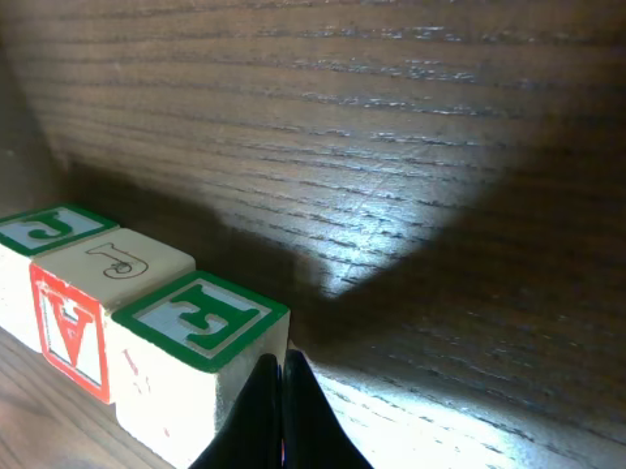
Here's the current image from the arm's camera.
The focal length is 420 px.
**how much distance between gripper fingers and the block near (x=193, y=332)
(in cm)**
about 2.2 cm

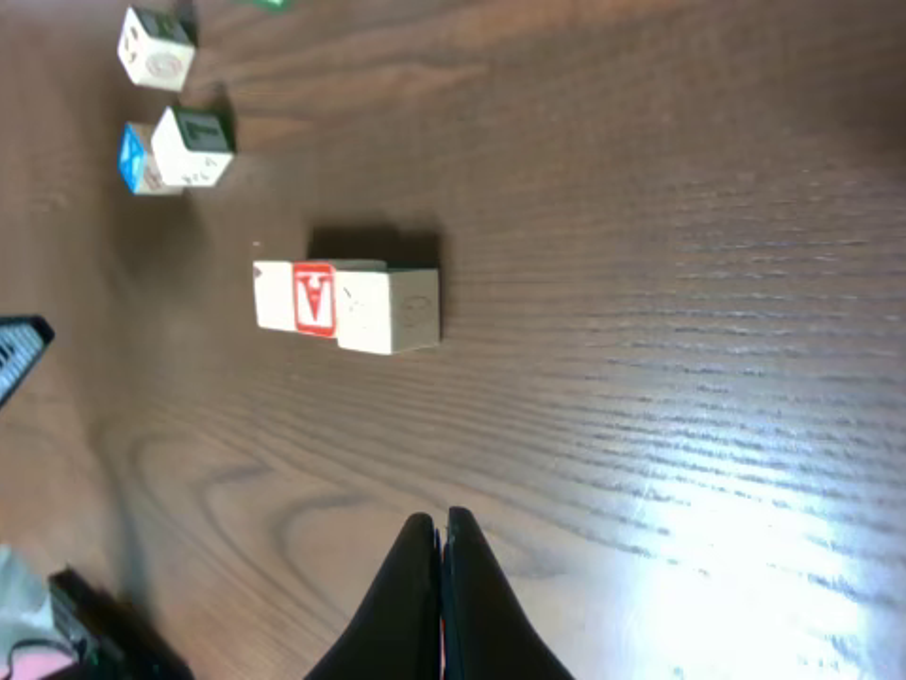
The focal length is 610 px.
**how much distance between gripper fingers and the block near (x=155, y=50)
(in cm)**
about 34.3 cm

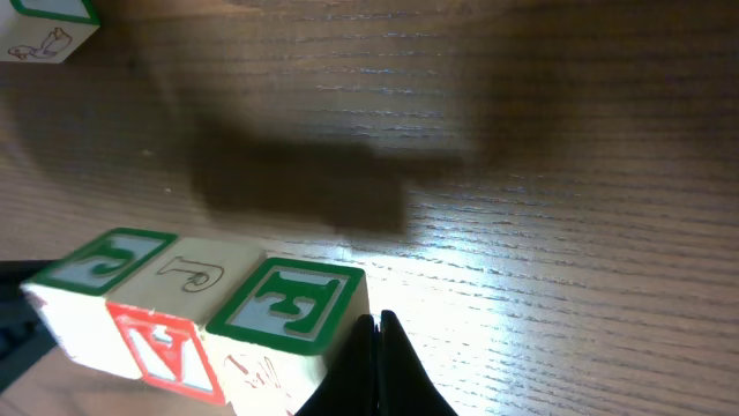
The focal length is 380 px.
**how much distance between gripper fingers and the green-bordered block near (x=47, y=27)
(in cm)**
about 15.5 cm

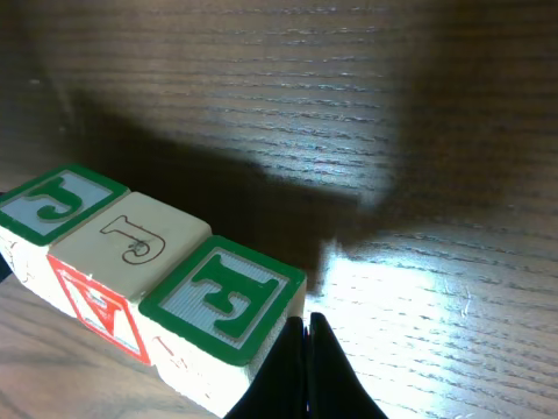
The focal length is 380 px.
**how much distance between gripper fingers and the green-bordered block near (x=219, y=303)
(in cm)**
about 2.3 cm

